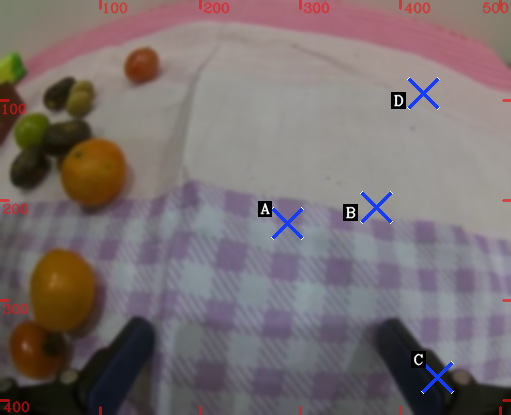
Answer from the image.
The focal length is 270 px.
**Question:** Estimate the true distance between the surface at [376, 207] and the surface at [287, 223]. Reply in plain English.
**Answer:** A string stretched from the surface at [376, 207] to the surface at [287, 223] would measure 5.3cm.

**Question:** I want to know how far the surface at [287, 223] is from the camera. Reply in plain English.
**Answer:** The surface at [287, 223] has a depth from the camera of 12.8cm.

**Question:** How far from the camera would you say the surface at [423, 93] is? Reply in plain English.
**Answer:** In this image, the depth of the surface at [423, 93] is roughly 19.9cm.

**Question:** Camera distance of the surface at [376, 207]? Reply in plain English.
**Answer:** In this image, the depth of the surface at [376, 207] is roughly 13.6cm.

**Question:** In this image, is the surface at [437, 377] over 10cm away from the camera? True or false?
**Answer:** false

